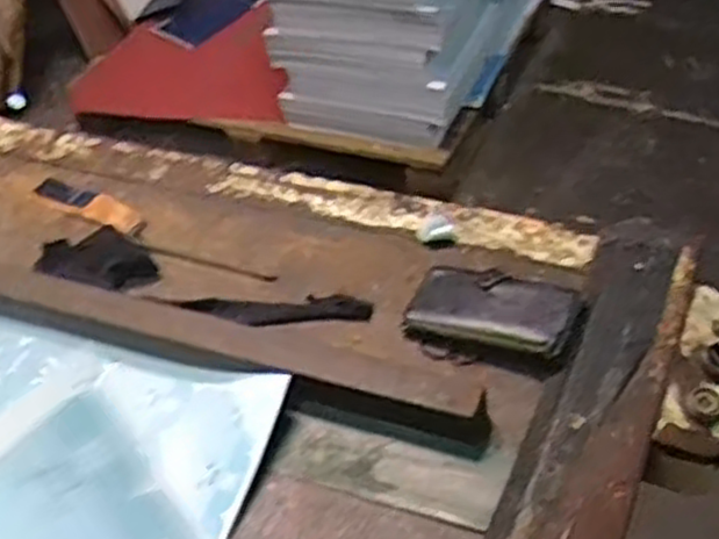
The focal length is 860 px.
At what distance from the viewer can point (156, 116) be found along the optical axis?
2411 millimetres

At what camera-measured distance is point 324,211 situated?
950mm

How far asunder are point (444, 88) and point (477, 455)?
4.649ft

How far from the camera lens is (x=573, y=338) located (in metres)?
0.734

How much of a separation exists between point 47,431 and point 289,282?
1.680 feet

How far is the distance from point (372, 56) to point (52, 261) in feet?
4.064

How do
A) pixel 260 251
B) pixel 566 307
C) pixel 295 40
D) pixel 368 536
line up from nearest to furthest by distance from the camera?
pixel 368 536 < pixel 566 307 < pixel 260 251 < pixel 295 40

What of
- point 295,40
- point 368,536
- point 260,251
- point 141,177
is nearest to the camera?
point 368,536

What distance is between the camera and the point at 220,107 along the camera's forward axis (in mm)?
2333

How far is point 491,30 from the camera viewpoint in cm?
229.6

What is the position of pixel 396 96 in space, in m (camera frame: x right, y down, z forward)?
(0.090, -0.388, 2.045)

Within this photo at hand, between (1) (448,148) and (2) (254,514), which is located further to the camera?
(1) (448,148)

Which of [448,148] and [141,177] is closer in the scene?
[141,177]

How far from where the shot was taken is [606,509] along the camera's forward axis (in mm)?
625

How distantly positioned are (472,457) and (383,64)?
1.432 m

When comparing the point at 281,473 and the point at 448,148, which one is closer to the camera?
the point at 281,473

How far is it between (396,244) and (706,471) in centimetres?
38.3

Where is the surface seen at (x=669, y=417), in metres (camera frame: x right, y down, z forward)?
(0.256, 0.121, 0.685)

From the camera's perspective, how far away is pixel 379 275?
2.837 feet

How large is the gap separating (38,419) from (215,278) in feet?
1.712

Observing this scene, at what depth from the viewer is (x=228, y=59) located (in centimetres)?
246.2

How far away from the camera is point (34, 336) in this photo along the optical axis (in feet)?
2.841

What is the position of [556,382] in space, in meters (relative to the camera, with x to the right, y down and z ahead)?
(0.168, 0.096, 0.717)
